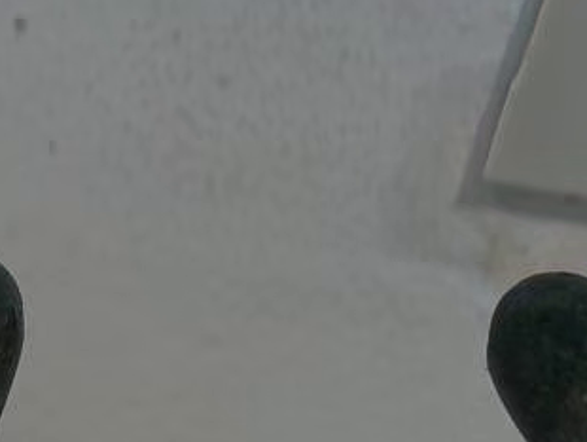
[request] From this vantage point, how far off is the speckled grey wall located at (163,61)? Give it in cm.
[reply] 20
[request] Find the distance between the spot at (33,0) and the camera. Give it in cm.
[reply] 19
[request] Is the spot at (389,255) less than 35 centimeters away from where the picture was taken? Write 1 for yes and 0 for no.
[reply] 1
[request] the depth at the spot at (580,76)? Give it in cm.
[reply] 20
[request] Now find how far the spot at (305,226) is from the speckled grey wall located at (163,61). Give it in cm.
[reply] 6
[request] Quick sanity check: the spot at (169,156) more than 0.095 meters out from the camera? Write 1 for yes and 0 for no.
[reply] 1
